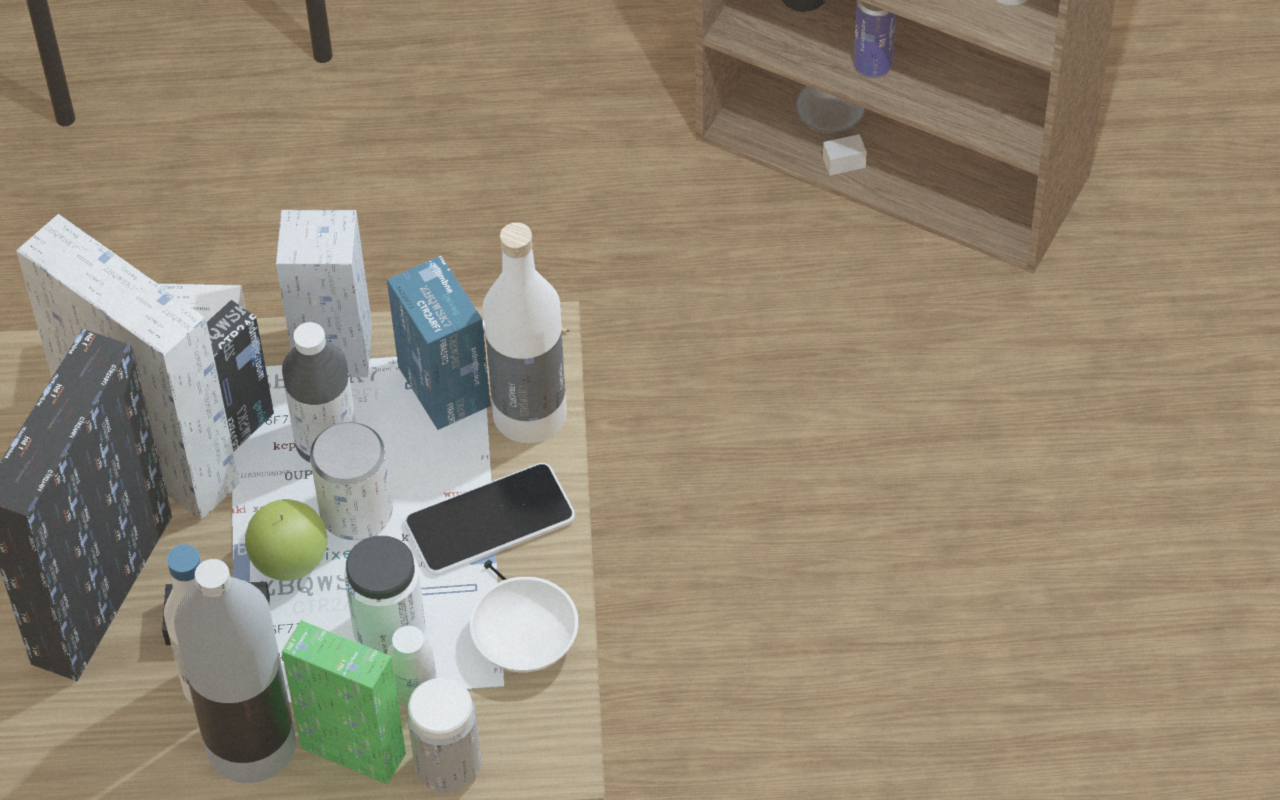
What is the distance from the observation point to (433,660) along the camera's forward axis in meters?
3.306

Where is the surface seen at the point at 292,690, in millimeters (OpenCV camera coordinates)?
(-326, 272, 3225)

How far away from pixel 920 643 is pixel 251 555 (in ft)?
4.154

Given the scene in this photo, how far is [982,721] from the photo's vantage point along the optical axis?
4339mm

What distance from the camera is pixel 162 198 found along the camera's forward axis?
483.8 centimetres

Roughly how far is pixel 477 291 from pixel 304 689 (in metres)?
1.583

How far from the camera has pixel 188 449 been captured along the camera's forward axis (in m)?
3.370

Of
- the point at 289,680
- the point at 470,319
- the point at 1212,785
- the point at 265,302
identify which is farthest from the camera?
the point at 265,302

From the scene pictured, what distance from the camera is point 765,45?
4688 millimetres

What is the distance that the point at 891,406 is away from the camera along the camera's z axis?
15.139 ft

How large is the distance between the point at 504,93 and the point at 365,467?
1645mm

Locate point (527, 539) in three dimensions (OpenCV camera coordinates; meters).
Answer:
(-0.113, 0.140, 3.446)

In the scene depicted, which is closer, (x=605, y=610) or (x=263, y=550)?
(x=263, y=550)

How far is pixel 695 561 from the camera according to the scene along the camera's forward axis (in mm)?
4481

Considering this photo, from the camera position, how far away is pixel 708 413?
461.3 centimetres

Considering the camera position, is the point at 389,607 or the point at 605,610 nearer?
the point at 389,607

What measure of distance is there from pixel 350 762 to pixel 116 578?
305 mm
